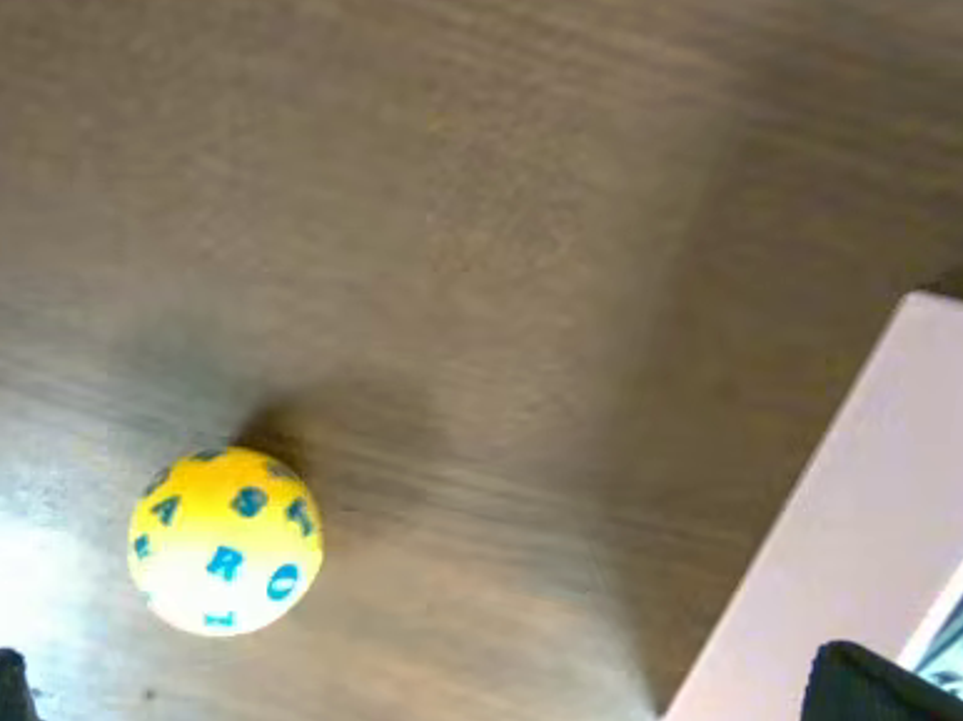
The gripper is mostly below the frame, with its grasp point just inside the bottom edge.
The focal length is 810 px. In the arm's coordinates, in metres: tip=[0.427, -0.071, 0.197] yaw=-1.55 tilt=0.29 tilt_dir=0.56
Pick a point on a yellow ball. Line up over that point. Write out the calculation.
Yellow ball: pixel (223, 535)
Going straight down, the gripper lands at: (513, 381)
Offset right in the picture ≈ -0.090 m
Offset up in the picture ≈ -0.043 m
Picture right, in the arm's axes = (cos(yaw), sin(yaw)) = (cos(-1.55), sin(-1.55)) = (0.021, -1.000)
Picture up, in the arm's axes = (-sin(yaw), cos(yaw)) = (1.000, 0.021)
Move = offset right × picture right + offset up × picture up = -0.090 × (0.021, -1.000) + (-0.043) × (1.000, 0.021) = (-0.045, 0.089) m
New position = tip + move = (0.427, -0.071) + (-0.045, 0.089) = (0.382, 0.018) m
Length of the move = √((-0.045)² + 0.089²) = 0.100 m
Lined up to begin with (within 0.02 m)? 0.100 ≥ 0.02, so no
